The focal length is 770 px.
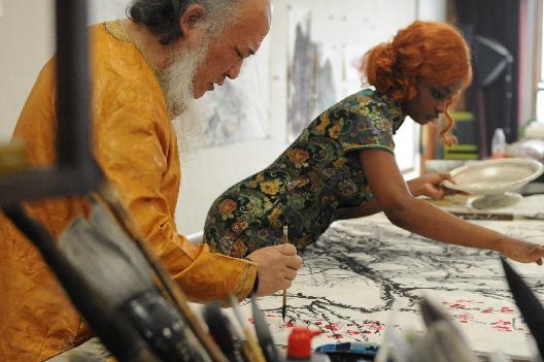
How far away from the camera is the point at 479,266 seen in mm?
2096

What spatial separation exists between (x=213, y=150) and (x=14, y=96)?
187 cm

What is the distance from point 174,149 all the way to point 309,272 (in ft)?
2.08

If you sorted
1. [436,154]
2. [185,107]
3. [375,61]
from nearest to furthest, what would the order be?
[185,107] < [375,61] < [436,154]

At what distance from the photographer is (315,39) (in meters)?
6.38

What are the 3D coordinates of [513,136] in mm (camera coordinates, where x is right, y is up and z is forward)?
(3256, 598, 10433)

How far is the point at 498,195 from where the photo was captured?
291 cm

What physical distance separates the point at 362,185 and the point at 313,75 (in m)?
4.19

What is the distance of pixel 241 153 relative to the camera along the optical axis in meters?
5.41

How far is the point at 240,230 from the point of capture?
7.32 ft

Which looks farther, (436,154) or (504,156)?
(436,154)

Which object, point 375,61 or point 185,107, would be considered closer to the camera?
point 185,107

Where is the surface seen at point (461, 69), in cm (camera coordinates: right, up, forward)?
(56, 33, 231)

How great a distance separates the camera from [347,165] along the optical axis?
7.48 ft

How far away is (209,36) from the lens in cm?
168

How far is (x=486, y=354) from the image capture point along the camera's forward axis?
134cm

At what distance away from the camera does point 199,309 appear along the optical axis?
1493mm

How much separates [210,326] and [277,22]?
509 centimetres

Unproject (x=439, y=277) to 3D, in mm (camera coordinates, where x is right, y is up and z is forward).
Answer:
(426, -246, 1972)

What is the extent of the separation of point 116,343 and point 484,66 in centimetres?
1022

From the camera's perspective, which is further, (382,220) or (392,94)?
(382,220)

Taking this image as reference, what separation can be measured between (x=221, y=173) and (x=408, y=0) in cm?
492

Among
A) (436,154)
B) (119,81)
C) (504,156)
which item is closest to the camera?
(119,81)
